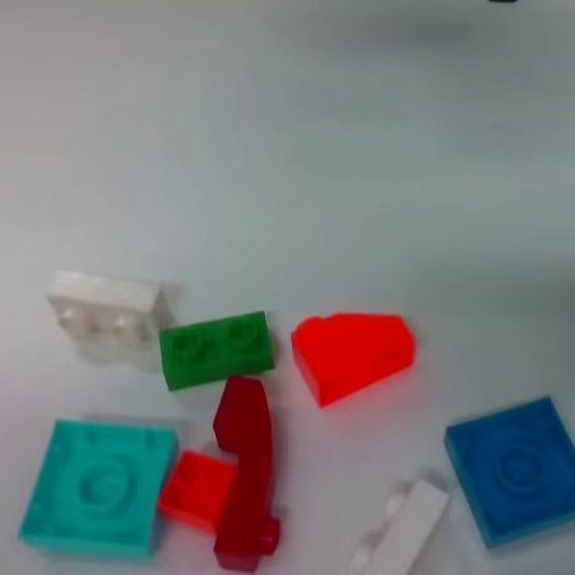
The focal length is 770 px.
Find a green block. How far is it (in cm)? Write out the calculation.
Position in the image: (210, 352)
Edges: (162, 361), (269, 339)
Span in the image = sqrt((269 - 162)^2 + (361 - 339)^2) = 109 px
Real span ≈ 3.0 cm
Depth = focal length * real span / span in the image = 770 * 3.0 / 109 = 21.2 cm
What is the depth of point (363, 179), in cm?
27.2
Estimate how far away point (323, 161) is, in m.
0.277
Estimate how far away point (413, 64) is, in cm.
31.0
